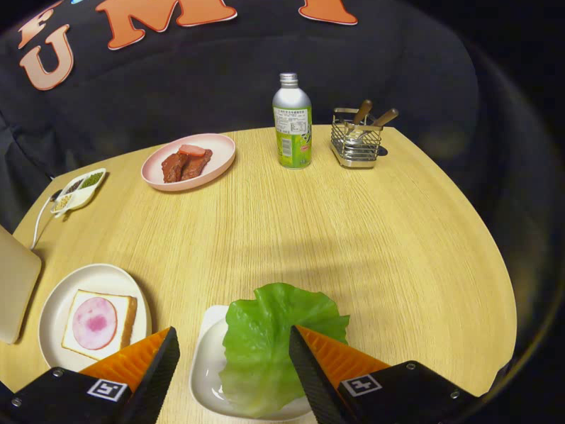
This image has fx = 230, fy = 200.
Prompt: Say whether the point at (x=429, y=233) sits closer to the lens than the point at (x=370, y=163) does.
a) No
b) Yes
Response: b

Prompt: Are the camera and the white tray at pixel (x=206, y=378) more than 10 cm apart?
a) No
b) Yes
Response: b

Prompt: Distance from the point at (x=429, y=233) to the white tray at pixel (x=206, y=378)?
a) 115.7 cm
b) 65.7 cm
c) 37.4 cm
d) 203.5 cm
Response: c

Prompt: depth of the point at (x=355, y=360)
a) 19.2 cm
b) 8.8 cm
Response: b

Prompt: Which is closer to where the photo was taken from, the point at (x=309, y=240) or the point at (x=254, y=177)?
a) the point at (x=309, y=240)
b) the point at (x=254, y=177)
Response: a

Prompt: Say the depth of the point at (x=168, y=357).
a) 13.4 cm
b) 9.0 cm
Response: b

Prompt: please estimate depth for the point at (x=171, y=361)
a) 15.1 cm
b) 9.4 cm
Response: b

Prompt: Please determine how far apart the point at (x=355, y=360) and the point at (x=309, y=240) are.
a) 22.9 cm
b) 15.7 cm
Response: a

